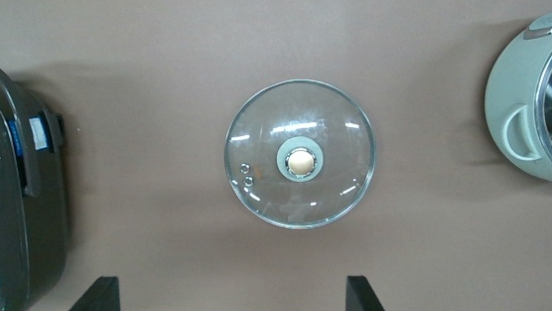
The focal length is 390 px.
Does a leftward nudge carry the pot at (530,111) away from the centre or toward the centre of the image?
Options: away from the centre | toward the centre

toward the centre

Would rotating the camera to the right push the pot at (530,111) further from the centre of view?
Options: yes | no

no

